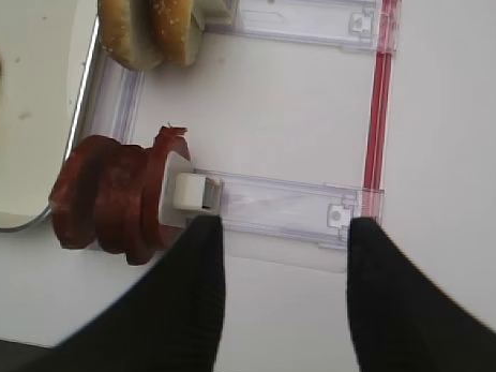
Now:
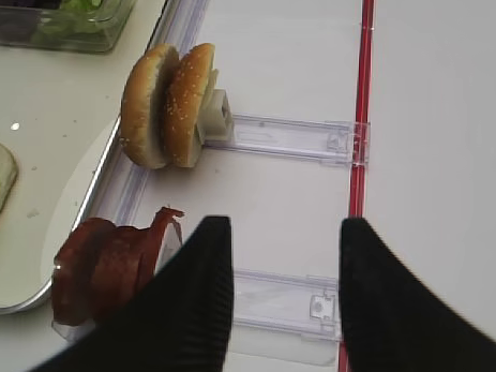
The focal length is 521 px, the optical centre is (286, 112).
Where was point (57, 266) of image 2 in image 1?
[54, 204]
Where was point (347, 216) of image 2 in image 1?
[369, 114]
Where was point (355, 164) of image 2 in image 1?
[380, 51]
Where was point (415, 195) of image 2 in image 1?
[448, 89]
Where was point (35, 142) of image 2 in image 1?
[12, 26]
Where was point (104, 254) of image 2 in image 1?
[103, 185]
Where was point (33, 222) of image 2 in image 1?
[27, 124]
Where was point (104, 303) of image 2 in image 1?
[110, 236]
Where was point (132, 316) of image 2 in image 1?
on the gripper
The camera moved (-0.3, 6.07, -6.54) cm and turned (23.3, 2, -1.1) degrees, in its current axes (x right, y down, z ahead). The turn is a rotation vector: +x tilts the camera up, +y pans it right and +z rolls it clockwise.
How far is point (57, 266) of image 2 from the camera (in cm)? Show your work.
In image 1: (54, 204)
Lens distortion: small
Without the rotation = (54, 204) rotated by (-23.3, -2, 1.1) degrees = (-17, 453)
Shift in y = 453 - 266 = 187 px
Pixels from centre = 453 - 112 = 341 px
Depth = (focal length · move down - pixels from centre · move ahead) / shift = (521 · 6.07 - 341 · (-6.54)) / 187 = (3162.47 - (-2230.14)) / 187 = 5392.61 / 187 = 28.8 cm
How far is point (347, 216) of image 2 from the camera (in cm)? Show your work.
In image 1: (369, 114)
Lens distortion: small
Without the rotation = (369, 114) rotated by (-23.3, -2, 1.1) degrees = (355, 340)
Shift in y = 340 - 216 = 124 px
Pixels from centre = 340 - 112 = 228 px
Depth = (focal length · move down - pixels from centre · move ahead) / shift = (521 · 6.07 - 228 · (-6.54)) / 124 = (3162.47 - (-1491.12)) / 124 = 4653.59 / 124 = 37.5 cm
